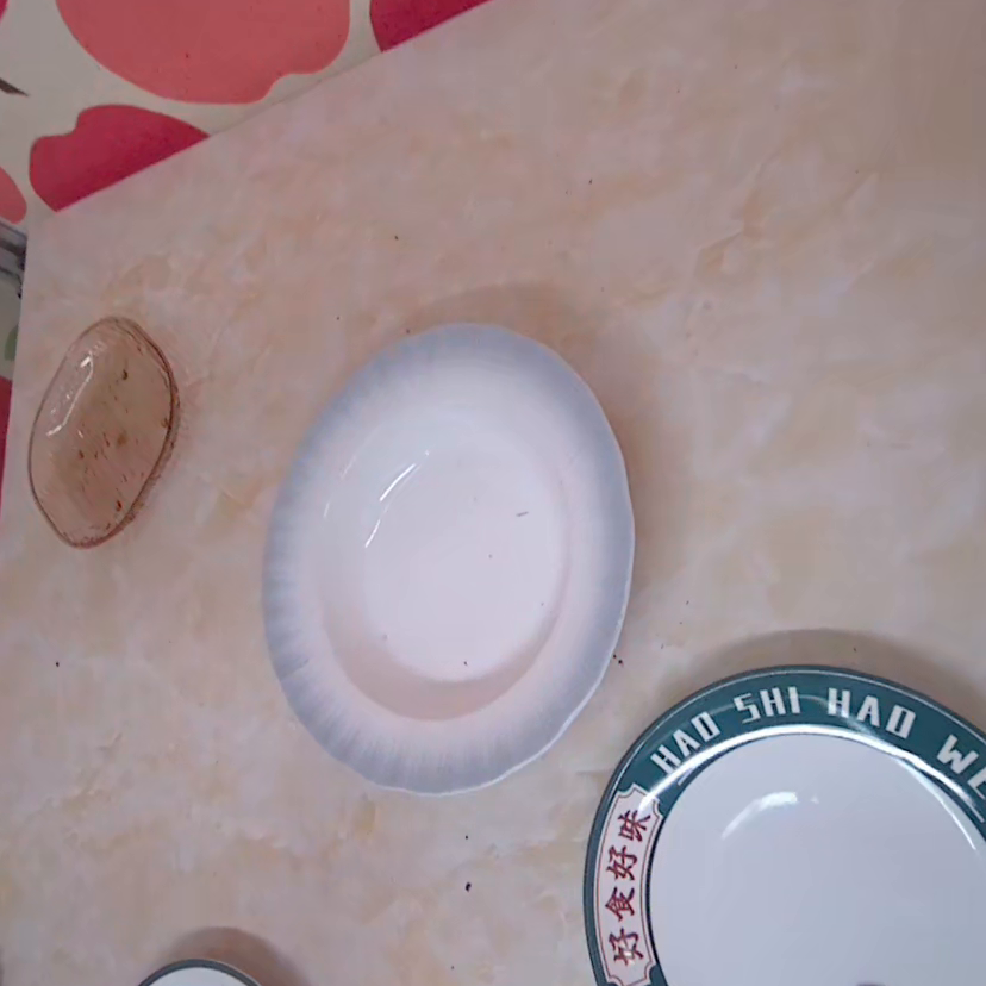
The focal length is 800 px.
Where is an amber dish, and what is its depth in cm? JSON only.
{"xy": [106, 426], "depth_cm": 59.0}
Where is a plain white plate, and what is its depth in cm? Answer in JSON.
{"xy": [449, 551], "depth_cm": 42.6}
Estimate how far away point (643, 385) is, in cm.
39.1
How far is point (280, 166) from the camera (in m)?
0.55
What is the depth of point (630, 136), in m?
0.42
